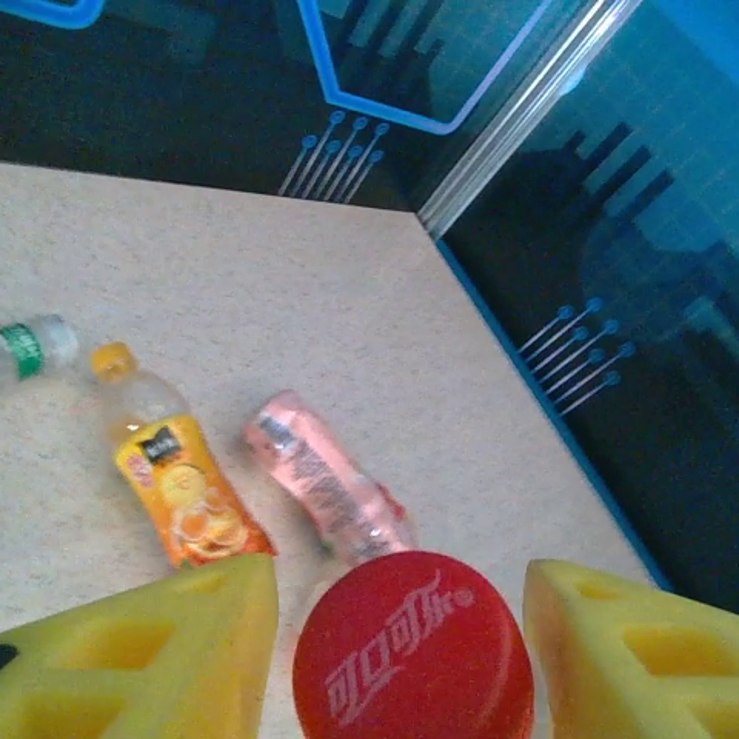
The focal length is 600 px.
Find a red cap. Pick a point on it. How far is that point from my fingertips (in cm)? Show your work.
Where the fingertips would meet: at (397, 588), depth ≈ 9.3 cm
Red cap: at (413, 655), depth ≈ 8.2 cm
Forward = object depth - fingertip depth = 8.2 - 9.3 = -1.1 cm
Right of the fingertips ≈ 0.2 cm
Down from the fingertips ≈ 0.5 cm
Straight-line distance = √(forward² + right² + down²) = √((-1.1)² + 0.2² + 0.5²) = 1.2 cm
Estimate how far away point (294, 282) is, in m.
0.68
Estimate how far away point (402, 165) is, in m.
0.83
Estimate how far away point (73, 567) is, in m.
0.39
